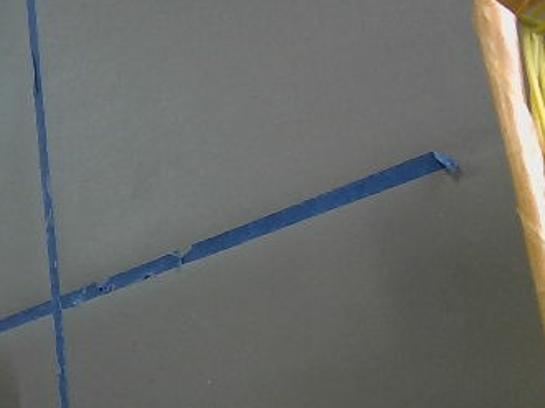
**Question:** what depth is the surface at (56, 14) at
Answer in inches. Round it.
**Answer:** 23

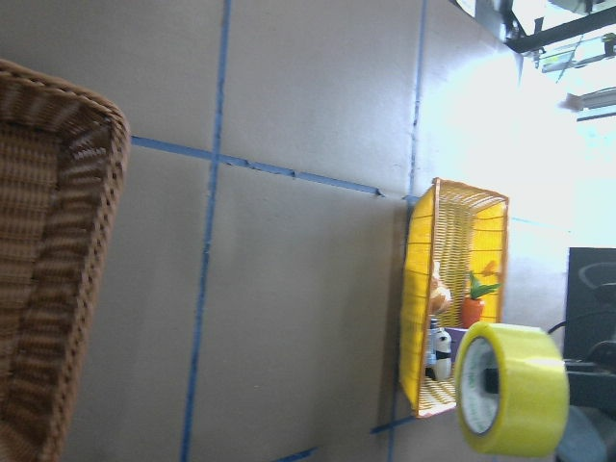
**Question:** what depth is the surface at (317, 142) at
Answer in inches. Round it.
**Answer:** 26

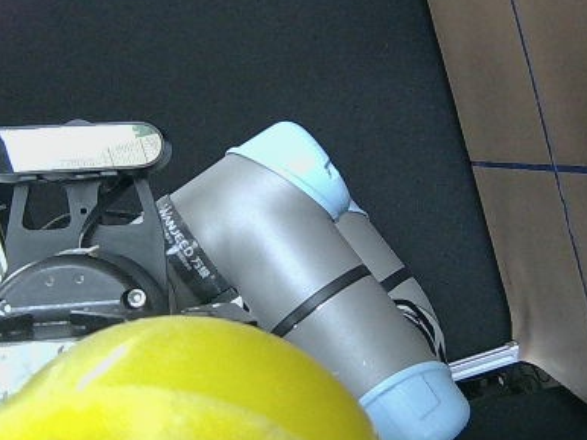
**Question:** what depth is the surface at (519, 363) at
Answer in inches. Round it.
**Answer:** 56

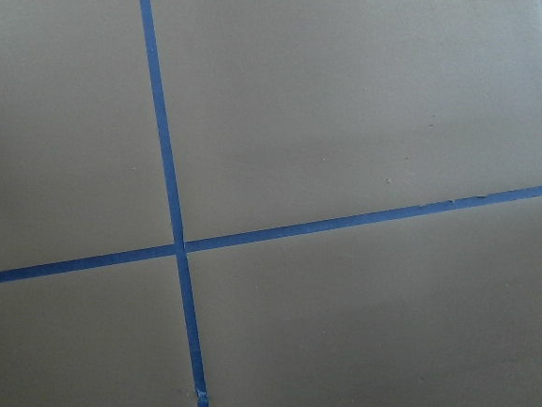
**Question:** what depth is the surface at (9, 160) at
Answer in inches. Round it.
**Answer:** 15

